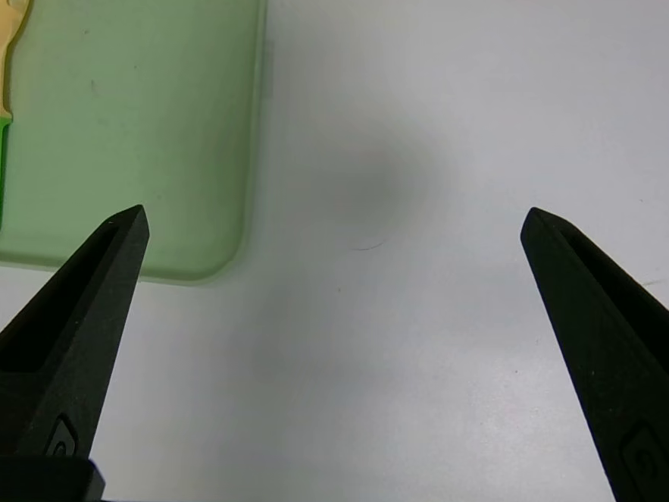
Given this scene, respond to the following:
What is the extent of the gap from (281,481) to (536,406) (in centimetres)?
14.2

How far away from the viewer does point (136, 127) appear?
11.18 inches

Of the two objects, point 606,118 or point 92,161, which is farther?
point 92,161

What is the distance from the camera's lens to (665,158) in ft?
0.84

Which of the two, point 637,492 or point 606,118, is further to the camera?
point 606,118

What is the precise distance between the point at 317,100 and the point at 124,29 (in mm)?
127

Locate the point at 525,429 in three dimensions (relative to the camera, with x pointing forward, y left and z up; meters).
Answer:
(0.259, -0.096, -0.091)

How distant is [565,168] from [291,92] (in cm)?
15.0

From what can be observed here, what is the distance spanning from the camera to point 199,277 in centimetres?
27.9

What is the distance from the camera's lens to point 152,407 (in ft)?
0.93

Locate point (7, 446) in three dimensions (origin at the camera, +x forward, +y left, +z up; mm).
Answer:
(63, 44, -27)

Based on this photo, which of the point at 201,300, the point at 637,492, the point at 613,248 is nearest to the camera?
the point at 637,492

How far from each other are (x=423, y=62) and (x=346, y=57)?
1.65 inches

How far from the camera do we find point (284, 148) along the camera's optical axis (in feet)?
0.91

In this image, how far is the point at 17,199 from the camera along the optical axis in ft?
0.96

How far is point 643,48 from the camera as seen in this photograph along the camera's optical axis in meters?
0.26

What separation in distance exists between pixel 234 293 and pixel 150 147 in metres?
0.10

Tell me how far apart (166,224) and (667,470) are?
0.26 metres

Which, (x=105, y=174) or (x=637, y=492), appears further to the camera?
(x=105, y=174)

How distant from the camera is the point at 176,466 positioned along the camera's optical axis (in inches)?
11.10

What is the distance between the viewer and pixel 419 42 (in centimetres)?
27.0

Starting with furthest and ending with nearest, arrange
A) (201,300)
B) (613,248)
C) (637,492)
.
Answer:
1. (201,300)
2. (613,248)
3. (637,492)

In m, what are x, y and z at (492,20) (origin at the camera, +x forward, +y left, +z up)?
(0.266, -0.082, 0.121)
